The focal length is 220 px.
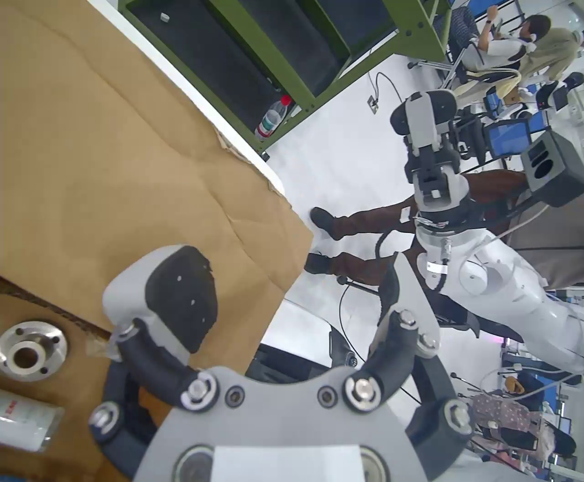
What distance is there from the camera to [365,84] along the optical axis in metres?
1.653

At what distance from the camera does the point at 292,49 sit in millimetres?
643

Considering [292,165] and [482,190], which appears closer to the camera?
[482,190]

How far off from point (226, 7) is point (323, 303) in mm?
1258

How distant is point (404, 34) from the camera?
16.62 inches

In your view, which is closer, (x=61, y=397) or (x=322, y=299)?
(x=61, y=397)

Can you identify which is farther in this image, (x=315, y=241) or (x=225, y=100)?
(x=315, y=241)

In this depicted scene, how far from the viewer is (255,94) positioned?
0.915 meters

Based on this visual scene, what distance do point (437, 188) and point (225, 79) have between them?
3.096 feet

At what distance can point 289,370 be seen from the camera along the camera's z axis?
0.697m

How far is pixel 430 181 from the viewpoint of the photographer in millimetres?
219

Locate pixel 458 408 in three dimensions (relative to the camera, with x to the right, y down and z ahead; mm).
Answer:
(53, 50, 61)

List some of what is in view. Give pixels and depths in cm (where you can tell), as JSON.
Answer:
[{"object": "metal flange", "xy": [32, 348]}, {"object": "bottle", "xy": [273, 118], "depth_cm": 82.3}, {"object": "white cylinder", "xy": [26, 421]}]

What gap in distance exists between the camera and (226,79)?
0.843m

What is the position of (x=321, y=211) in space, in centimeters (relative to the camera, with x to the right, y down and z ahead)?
(21.5, -17.4, 122.5)

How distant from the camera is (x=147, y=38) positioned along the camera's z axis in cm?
67.6

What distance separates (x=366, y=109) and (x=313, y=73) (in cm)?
116.7

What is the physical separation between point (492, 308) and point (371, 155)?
5.066 feet
